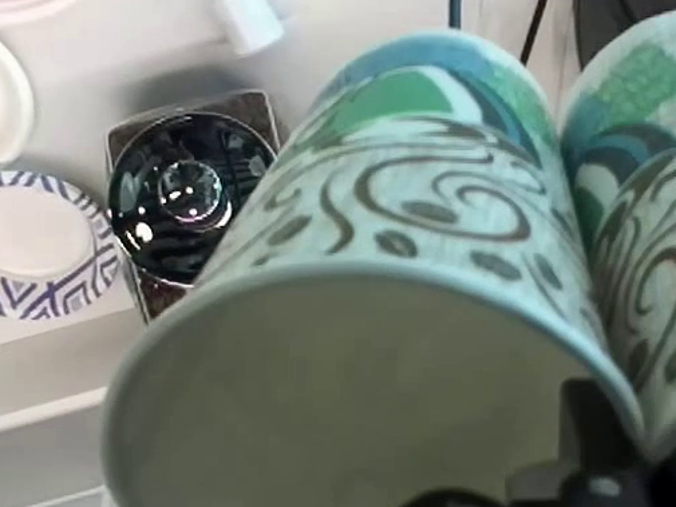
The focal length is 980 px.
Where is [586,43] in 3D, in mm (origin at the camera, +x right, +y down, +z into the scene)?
(203, -171, 799)

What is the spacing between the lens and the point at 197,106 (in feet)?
2.498

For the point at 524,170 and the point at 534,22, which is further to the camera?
the point at 534,22

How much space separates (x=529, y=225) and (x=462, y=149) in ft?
0.071

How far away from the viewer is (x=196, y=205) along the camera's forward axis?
705 millimetres

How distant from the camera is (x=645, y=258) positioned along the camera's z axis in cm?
16.1

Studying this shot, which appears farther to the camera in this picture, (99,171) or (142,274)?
(99,171)

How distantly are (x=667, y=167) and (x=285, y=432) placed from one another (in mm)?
86

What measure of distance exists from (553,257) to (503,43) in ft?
2.387

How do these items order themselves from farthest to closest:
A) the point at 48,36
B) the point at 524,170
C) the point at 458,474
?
the point at 48,36 > the point at 458,474 > the point at 524,170

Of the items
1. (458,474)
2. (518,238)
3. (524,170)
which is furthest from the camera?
(458,474)

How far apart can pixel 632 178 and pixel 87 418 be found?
29.05 inches

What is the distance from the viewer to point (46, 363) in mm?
918

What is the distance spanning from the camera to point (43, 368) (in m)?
0.912

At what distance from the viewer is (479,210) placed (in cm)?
15.2

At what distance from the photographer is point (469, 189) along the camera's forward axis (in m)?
0.157

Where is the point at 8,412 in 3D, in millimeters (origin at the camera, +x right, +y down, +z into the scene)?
(-282, 140, 878)

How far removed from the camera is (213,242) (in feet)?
2.333

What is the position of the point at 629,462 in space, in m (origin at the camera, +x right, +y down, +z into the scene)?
(0.041, 0.029, 0.133)

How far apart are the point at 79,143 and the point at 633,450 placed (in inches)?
30.60

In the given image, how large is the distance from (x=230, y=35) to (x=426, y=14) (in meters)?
0.161

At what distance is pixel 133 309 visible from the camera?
3.108ft

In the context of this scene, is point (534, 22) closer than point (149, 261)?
No
